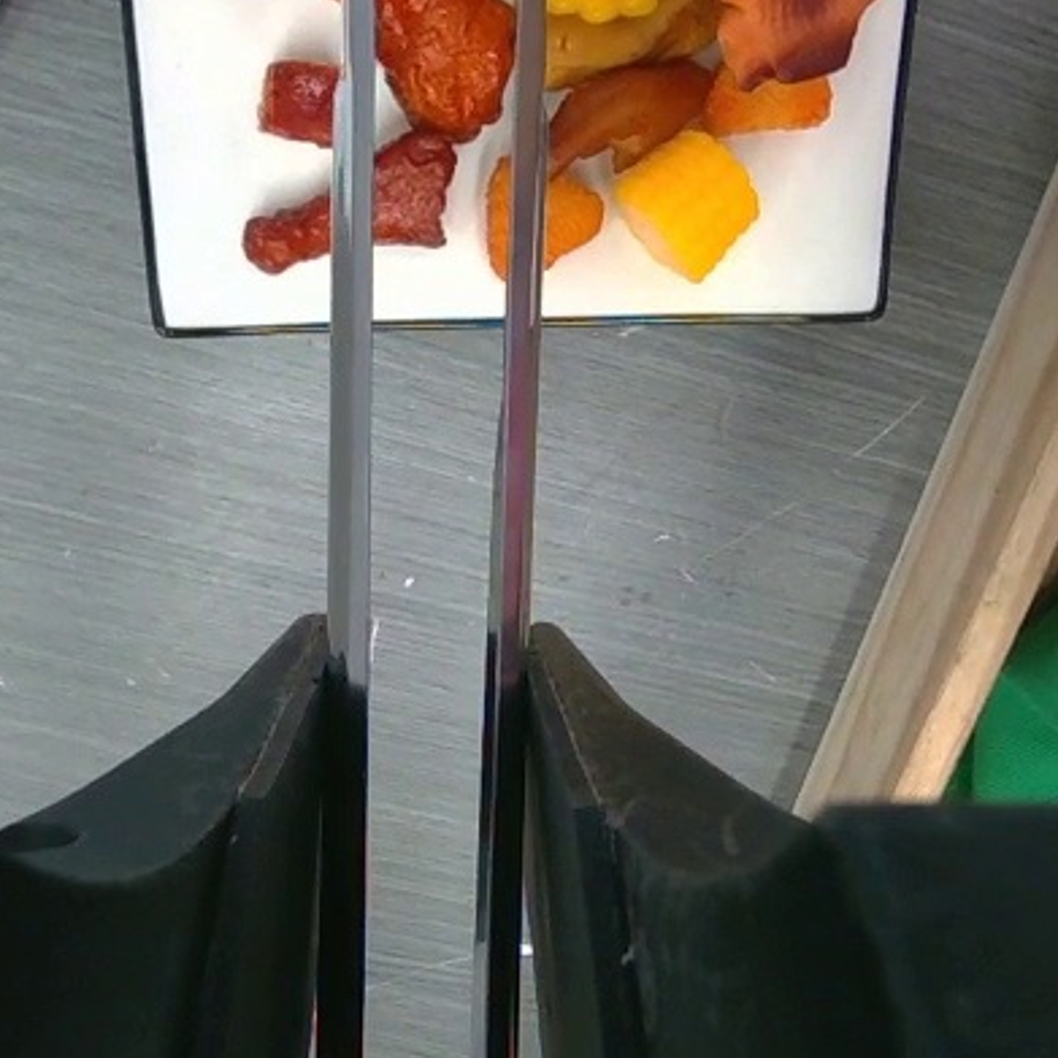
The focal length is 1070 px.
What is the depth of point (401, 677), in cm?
37.4
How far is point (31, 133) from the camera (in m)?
0.305
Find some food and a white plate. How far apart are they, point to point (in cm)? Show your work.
Food: at (688, 201), depth ≈ 27.9 cm
White plate: at (220, 6), depth ≈ 28.3 cm
Offset across the image ≈ 13.5 cm
Depth offset = 28.3 - 27.9 = 0.4 cm
Distance = √(offset across the image² + depth offset²) = √(13.5² + 0.4²) = 13.5 cm
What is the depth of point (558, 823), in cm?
8.2
